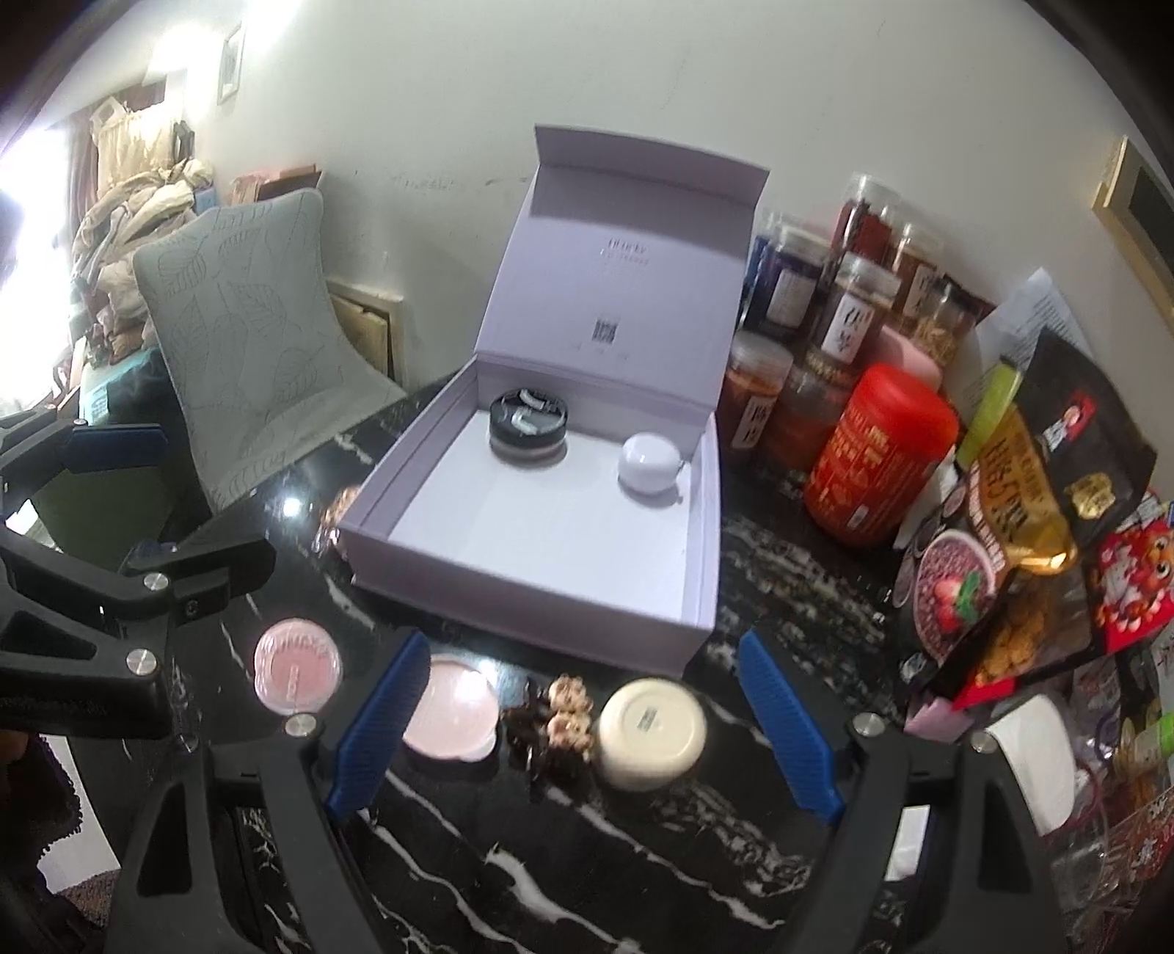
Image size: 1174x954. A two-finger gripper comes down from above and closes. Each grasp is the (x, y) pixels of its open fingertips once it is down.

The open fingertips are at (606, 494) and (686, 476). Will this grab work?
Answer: No

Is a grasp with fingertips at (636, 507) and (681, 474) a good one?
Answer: No

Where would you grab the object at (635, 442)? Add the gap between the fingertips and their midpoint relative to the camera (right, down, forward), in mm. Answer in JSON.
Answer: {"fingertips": [[608, 463], [668, 506]], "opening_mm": 65, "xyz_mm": [44, -19, 367]}

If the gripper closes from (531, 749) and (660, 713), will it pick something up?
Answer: No

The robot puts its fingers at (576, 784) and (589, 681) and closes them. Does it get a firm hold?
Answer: Yes

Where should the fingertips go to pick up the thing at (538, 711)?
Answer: [[587, 796], [604, 680]]

